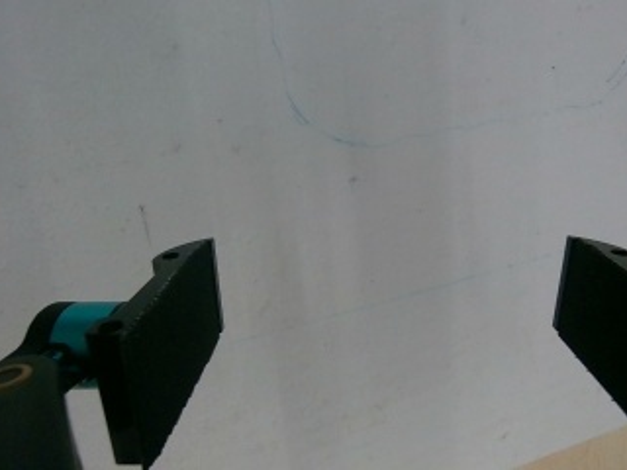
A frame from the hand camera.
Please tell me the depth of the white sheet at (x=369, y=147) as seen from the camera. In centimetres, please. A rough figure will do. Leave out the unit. 18
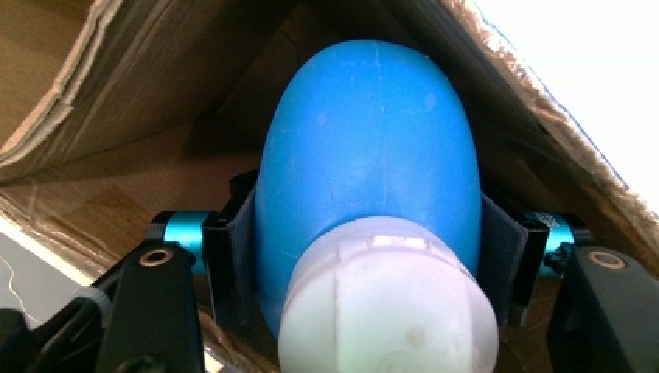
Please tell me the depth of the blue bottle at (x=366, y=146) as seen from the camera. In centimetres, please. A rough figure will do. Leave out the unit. 8
